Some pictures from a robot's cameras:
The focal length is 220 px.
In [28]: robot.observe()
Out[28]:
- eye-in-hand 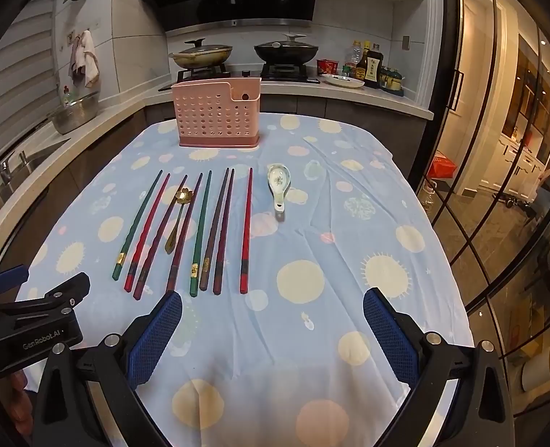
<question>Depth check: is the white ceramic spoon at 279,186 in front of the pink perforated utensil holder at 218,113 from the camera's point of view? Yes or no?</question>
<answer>Yes.</answer>
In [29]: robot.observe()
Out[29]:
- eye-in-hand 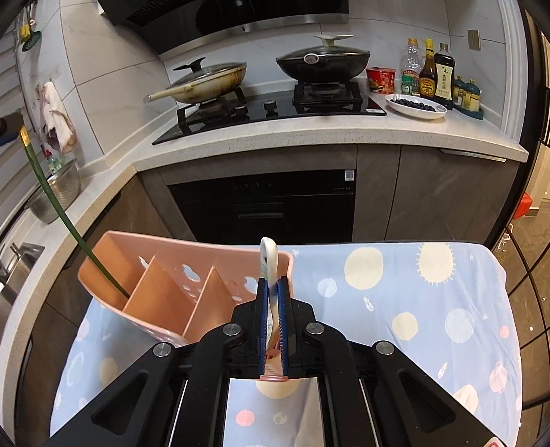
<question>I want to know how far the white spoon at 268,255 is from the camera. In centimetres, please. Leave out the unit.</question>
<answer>11</answer>
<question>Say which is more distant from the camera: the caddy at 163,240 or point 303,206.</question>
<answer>point 303,206</answer>
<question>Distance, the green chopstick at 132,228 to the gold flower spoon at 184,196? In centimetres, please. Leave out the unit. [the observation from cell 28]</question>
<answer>9</answer>
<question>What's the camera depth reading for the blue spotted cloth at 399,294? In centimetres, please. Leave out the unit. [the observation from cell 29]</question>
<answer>23</answer>
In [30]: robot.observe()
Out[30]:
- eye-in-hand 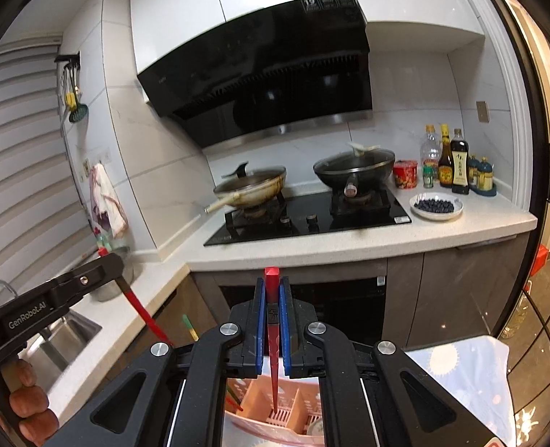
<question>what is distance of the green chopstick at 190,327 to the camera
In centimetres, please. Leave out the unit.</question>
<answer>25</answer>
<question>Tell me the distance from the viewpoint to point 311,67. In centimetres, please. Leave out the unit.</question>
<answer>69</answer>
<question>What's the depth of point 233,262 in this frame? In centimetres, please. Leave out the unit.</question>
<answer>71</answer>
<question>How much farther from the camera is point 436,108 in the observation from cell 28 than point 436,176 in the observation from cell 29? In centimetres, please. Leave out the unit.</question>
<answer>26</answer>
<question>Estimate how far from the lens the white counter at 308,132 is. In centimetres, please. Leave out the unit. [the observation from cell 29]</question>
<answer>49</answer>
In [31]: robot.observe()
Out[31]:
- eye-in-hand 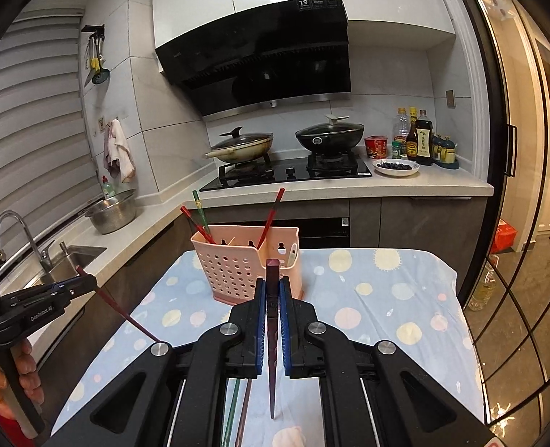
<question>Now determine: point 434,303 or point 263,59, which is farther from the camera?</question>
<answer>point 263,59</answer>
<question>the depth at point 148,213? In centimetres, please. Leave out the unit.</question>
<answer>86</answer>
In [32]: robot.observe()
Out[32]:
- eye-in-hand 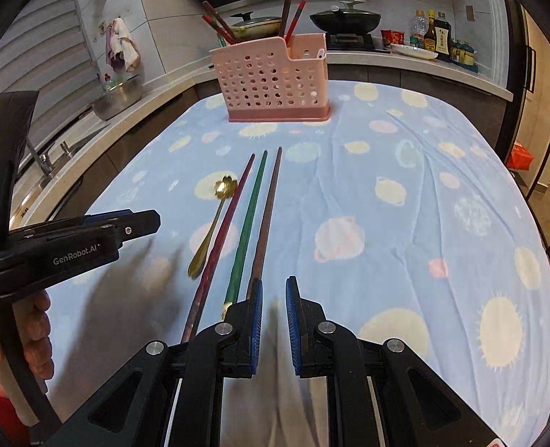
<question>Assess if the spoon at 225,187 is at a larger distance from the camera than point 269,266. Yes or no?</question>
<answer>Yes.</answer>
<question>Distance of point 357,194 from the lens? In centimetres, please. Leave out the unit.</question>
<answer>21</answer>
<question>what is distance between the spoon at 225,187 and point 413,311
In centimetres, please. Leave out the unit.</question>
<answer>21</answer>
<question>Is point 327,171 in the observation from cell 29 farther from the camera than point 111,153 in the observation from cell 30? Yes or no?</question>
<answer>No.</answer>
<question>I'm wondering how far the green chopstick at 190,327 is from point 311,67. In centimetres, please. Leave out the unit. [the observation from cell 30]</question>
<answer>88</answer>
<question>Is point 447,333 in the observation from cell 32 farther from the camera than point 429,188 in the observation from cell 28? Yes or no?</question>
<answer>No.</answer>
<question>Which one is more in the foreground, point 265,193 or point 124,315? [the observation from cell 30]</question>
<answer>point 124,315</answer>
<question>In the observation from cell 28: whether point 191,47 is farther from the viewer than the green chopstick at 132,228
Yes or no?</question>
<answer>Yes.</answer>
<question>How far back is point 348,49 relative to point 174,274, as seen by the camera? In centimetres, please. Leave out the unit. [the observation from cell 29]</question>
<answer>32</answer>
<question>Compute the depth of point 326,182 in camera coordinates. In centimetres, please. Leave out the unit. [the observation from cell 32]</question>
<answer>22</answer>
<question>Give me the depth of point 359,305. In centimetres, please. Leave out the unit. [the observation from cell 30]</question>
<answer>68</answer>
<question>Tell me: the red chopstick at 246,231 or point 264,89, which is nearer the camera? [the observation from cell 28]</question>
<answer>red chopstick at 246,231</answer>
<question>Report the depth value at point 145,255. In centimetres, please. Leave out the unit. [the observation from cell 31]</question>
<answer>69</answer>
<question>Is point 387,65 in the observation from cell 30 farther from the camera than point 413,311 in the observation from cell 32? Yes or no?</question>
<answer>Yes.</answer>
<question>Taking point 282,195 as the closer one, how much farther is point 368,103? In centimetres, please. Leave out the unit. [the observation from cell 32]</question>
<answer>14</answer>
